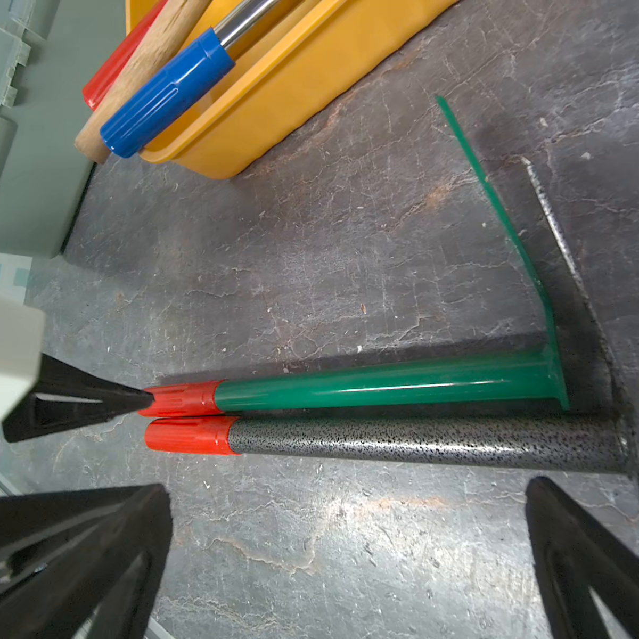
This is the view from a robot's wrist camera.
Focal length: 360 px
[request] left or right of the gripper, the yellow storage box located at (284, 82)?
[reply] left
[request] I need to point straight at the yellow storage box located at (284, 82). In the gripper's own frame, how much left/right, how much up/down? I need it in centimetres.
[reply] left by 4.2 centimetres, then up by 10.7 centimetres
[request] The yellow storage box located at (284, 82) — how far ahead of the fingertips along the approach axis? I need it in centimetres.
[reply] 21.1 centimetres
